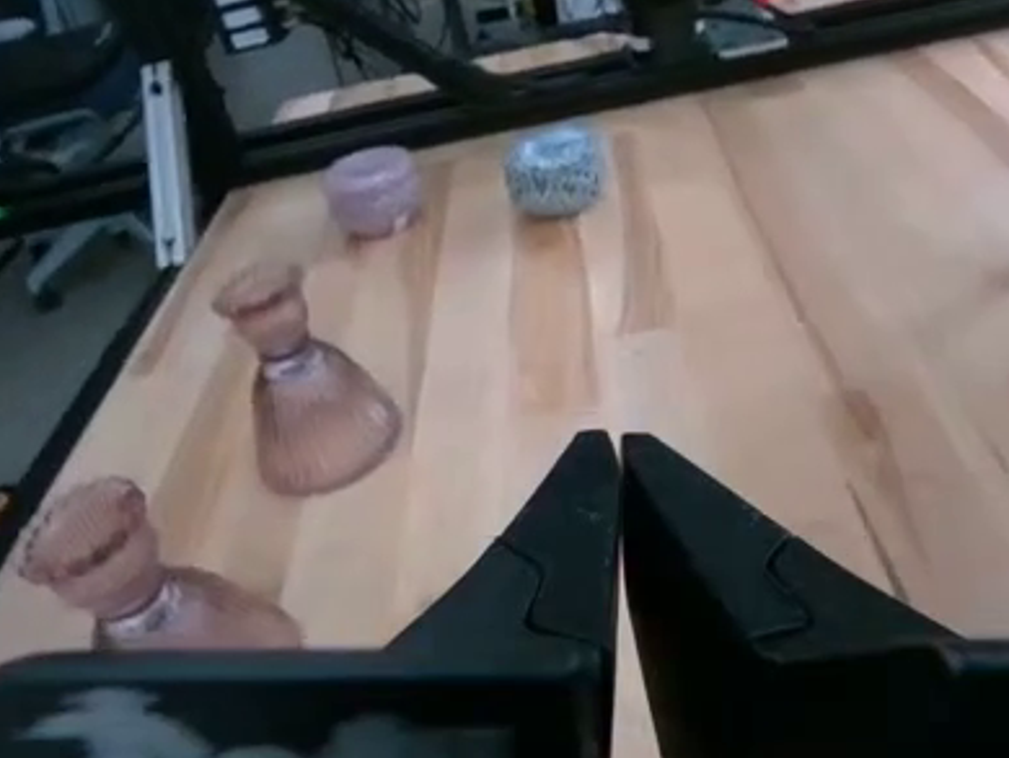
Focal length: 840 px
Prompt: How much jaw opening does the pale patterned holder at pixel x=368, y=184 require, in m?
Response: 0.057m.

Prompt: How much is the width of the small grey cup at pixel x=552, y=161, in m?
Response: 0.057m.

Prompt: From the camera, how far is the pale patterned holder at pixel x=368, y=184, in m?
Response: 0.527m.

